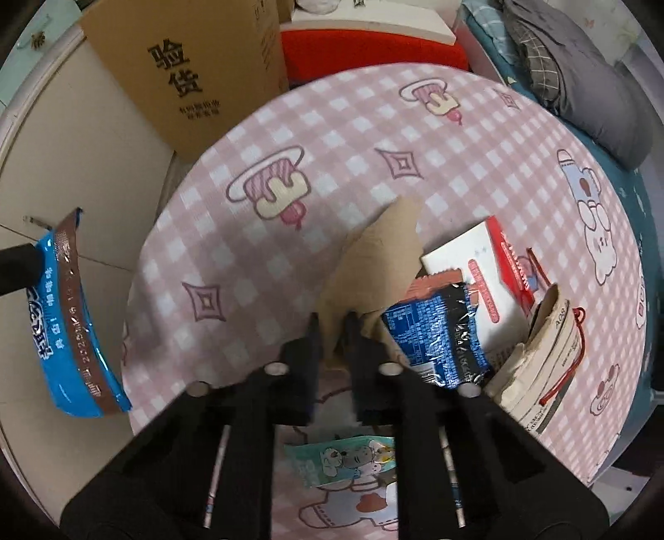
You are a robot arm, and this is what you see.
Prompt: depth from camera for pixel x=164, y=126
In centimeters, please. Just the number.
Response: 66.4

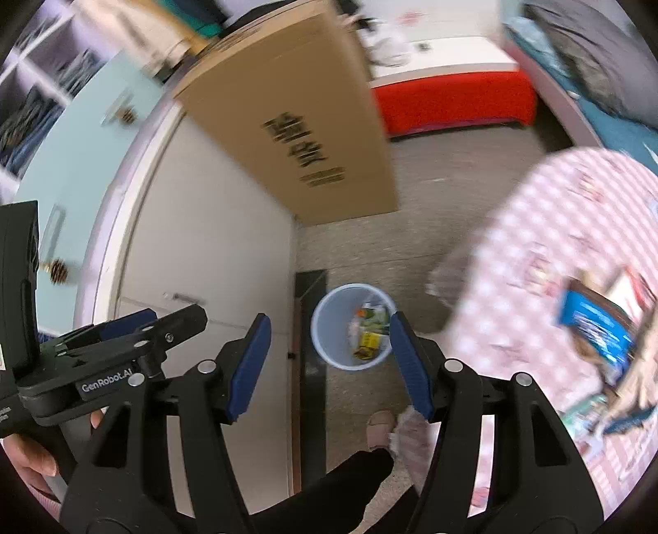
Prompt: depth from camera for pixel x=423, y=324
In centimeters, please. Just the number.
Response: 83.1

